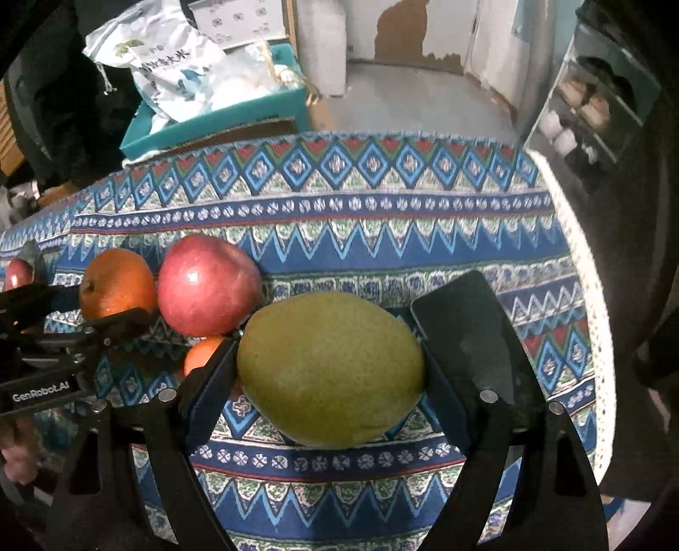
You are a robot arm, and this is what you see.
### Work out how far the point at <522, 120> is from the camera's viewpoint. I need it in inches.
31.2 in

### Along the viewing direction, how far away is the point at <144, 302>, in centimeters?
13.7 cm

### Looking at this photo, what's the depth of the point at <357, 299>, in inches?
4.2 in

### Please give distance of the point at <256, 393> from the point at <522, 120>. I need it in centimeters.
137.7 cm

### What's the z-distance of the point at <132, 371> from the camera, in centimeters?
16.8 cm

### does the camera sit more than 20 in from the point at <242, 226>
no

